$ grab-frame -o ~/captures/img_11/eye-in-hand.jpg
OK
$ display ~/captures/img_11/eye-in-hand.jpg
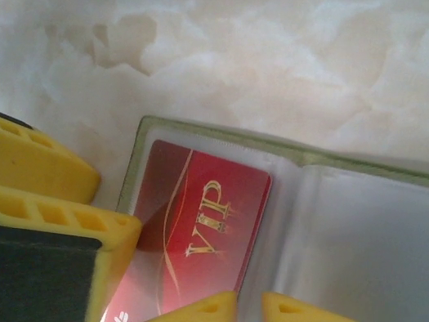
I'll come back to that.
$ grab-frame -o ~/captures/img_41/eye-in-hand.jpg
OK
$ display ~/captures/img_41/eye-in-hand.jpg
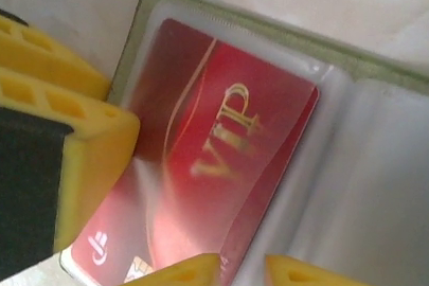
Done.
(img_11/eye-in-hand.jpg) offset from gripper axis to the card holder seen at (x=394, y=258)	right 1.8 inches / up 0.4 inches
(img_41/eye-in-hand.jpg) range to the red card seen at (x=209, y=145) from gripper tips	1.6 inches
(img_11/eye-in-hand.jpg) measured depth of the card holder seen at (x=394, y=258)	3.9 inches
